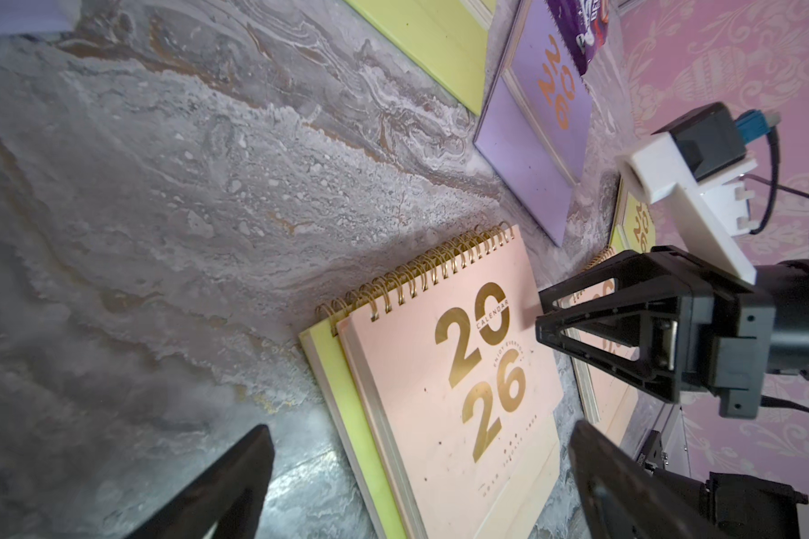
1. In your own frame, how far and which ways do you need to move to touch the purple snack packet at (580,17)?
18cm to the right; 17cm up; 37cm forward
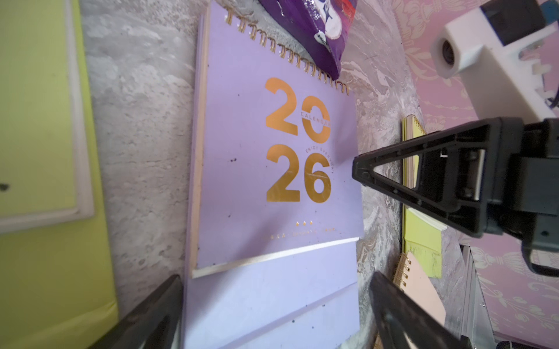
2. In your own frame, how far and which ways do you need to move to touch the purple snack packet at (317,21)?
3cm to the right; 12cm up; 12cm forward
